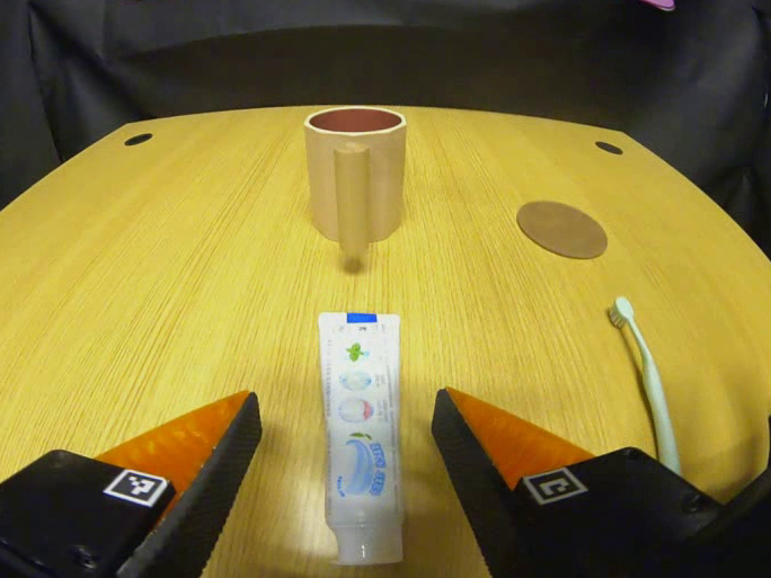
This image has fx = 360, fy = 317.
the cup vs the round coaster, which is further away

The round coaster

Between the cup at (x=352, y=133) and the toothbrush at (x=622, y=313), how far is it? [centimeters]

~22.7 centimeters

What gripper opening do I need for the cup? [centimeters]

~6.6 centimeters

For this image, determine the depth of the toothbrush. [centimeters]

~18.9 centimeters

